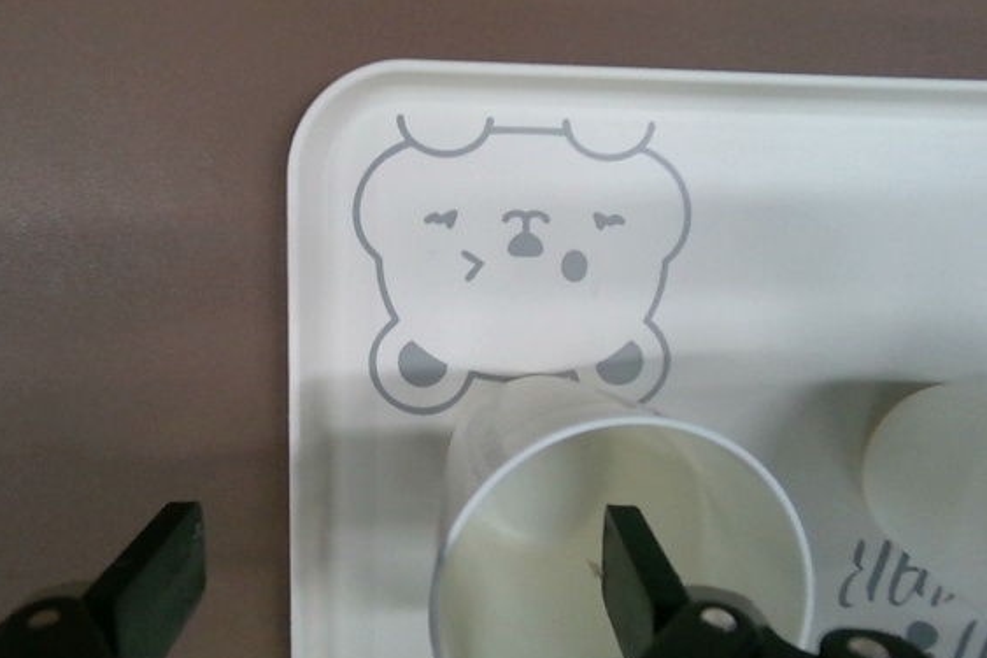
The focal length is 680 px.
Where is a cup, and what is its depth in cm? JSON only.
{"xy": [516, 457], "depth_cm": 13.4}
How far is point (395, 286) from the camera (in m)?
0.21
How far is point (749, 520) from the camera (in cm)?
16.3
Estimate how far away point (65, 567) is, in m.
0.21
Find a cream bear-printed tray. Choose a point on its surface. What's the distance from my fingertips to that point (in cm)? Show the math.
Where the fingertips would meet: pixel (403, 542), depth: about 16.4 cm
Cream bear-printed tray: pixel (758, 255), depth: about 21.4 cm
Forward = object depth - fingertip depth = 21.4 - 16.4 = 5.0 cm
Right of the fingertips: about 10.9 cm
Down from the fingertips: about -7.2 cm
Straight-line distance = sqrt(forward^2 + right^2 + down^2) = sqrt(5.0^2 + 10.9^2 + (-7.2)^2) = 14.0 cm
